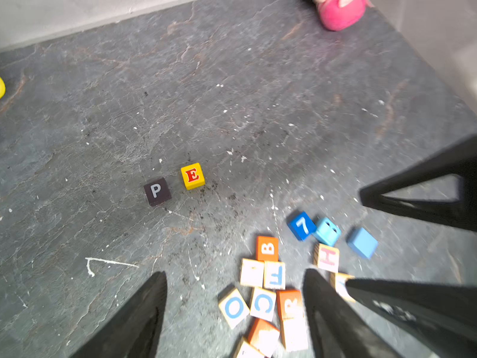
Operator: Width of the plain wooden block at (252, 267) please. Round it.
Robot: about 3 cm
